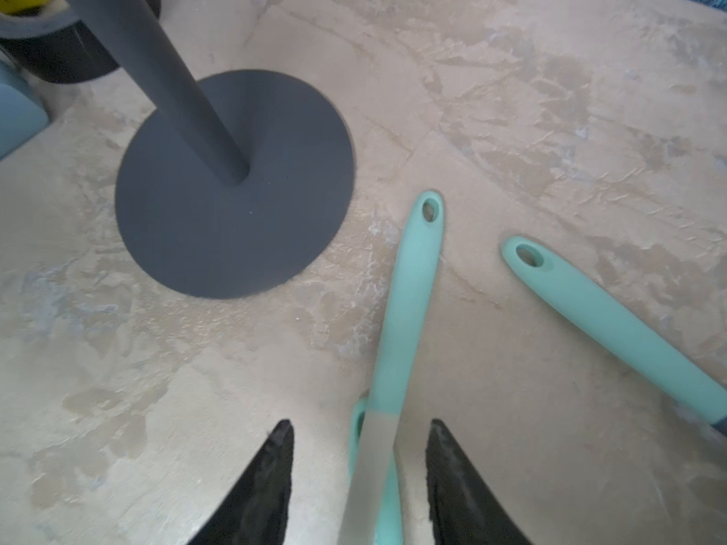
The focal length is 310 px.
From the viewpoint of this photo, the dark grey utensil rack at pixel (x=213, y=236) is 17 centimeters away.
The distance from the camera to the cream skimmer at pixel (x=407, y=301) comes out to 15 centimeters.
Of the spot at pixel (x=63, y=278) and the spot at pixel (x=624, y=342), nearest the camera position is the spot at pixel (x=624, y=342).
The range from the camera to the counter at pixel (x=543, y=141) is 19 centimeters.
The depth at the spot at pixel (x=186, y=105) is 12 centimeters.
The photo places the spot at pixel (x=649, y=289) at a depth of 16 centimeters.
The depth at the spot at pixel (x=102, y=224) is 18 centimeters.
